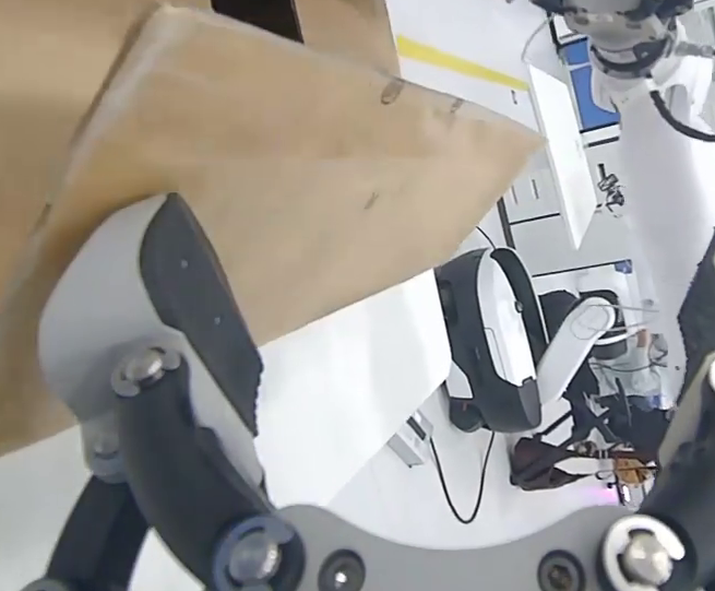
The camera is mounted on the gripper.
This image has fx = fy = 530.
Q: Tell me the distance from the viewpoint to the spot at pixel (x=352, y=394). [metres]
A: 0.57 meters
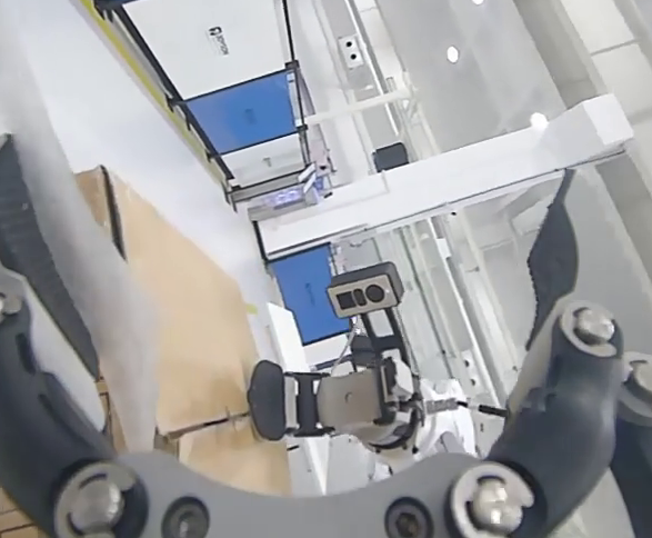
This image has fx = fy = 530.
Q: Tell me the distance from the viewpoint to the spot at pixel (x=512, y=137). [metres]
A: 8.33 meters
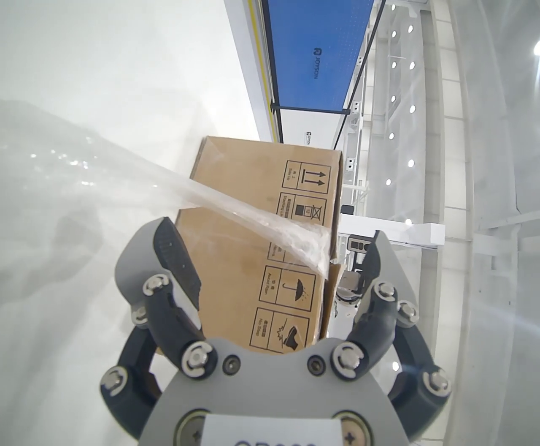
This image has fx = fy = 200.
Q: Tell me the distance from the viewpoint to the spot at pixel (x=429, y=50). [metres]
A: 7.73 meters
